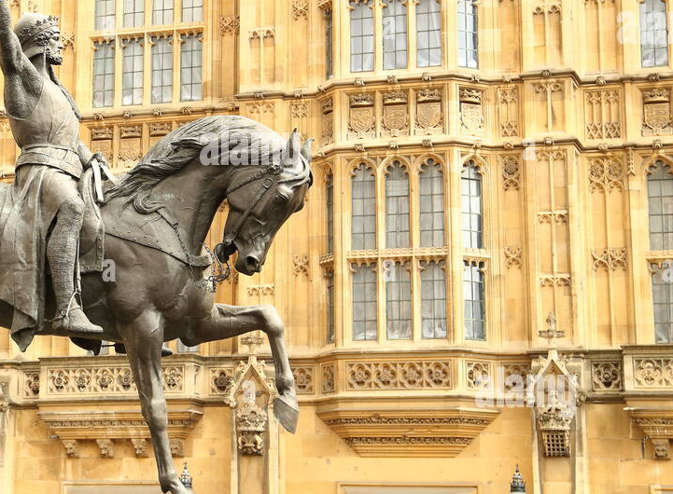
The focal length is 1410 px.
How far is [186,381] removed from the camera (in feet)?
84.5

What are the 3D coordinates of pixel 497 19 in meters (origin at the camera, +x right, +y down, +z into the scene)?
(2.98, -4.24, 26.34)

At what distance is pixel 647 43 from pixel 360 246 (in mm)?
6547

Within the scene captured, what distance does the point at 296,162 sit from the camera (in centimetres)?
983

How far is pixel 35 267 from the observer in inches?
383

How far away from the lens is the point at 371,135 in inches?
1025

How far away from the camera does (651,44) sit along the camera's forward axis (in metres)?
26.5

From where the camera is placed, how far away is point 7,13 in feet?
33.5

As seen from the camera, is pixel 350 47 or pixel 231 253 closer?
pixel 231 253

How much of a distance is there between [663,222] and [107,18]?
38.6 ft

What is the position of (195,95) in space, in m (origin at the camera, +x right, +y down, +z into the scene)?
(-2.83, -3.05, 28.25)

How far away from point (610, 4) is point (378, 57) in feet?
14.7

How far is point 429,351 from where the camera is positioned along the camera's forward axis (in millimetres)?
24793

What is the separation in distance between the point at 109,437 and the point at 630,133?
36.4 ft

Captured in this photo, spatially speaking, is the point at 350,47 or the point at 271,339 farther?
the point at 350,47

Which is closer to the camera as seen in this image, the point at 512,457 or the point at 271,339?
the point at 271,339

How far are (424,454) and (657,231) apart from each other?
5.83 metres

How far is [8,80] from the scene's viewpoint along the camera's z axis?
33.4 feet

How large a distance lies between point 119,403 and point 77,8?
8414 millimetres

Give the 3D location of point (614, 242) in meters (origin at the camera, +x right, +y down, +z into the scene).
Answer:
(4.99, -0.08, 25.79)

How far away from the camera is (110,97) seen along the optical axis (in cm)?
2863
